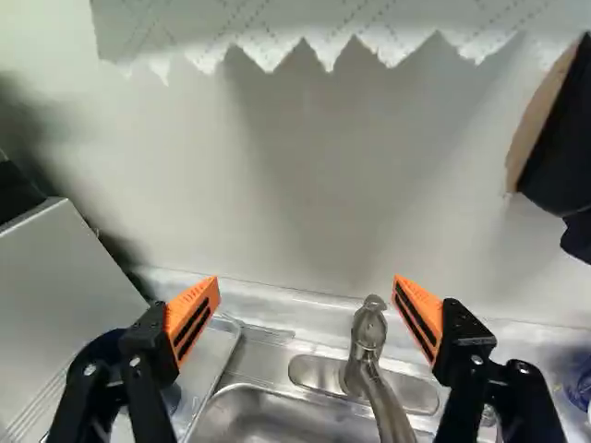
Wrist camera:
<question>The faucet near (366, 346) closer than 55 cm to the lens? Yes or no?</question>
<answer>yes</answer>
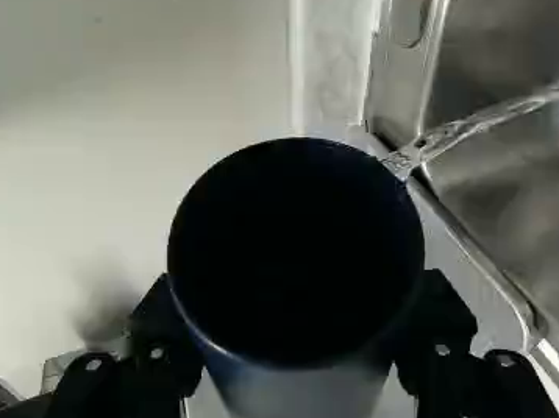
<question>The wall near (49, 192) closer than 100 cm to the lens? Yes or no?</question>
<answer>yes</answer>
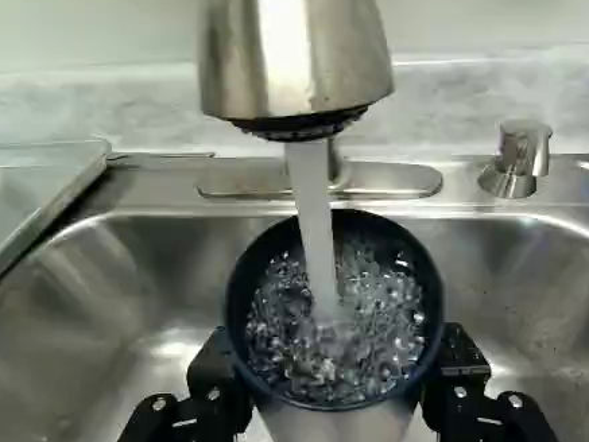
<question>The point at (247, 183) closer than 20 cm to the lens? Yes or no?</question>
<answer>no</answer>
